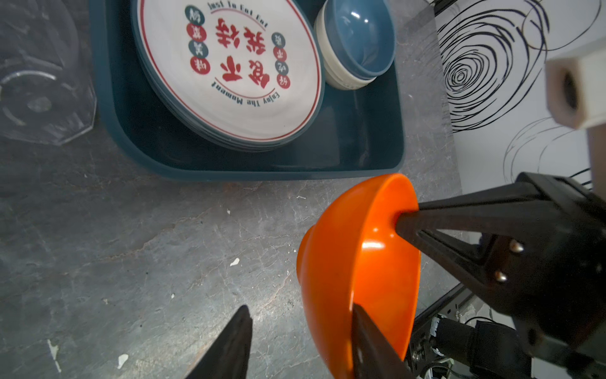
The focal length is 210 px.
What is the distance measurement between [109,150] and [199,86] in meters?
0.099

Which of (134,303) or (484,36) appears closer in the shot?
(134,303)

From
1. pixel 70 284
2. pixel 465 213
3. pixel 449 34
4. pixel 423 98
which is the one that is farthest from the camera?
pixel 449 34

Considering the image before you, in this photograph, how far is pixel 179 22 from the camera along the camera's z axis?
8.20 inches

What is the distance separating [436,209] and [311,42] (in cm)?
24.5

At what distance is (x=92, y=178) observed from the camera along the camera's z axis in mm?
185

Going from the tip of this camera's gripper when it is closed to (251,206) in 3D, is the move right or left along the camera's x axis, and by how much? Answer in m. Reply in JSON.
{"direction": "left", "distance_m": 0.060}

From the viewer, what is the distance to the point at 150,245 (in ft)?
0.664

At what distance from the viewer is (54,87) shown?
178mm

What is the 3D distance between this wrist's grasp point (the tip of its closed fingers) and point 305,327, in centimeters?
22.3

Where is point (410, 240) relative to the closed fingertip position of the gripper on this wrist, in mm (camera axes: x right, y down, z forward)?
(81, -18, 61)

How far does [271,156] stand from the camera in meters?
0.276

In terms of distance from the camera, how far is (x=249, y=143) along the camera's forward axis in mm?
218

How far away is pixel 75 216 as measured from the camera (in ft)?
0.582

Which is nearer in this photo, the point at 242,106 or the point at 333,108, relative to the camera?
the point at 242,106

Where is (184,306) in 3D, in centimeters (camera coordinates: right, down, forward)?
(-11.7, 10.6, 21.2)

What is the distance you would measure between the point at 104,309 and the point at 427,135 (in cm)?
62.4

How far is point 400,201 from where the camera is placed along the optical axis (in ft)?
0.487

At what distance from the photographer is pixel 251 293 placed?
0.817 ft

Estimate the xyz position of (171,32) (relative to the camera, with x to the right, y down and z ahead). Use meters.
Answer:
(-0.124, -0.144, 0.202)

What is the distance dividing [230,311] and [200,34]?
0.278 metres

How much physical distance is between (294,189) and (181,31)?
0.202m

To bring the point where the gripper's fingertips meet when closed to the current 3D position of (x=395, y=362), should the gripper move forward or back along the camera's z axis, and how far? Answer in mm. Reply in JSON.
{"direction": "back", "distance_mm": 33}

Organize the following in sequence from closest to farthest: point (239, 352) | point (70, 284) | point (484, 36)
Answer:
point (239, 352)
point (70, 284)
point (484, 36)

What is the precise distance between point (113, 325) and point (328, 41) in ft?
1.165

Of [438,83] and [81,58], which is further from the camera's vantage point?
[438,83]

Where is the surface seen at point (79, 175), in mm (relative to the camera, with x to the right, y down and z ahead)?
(-190, -14, 181)
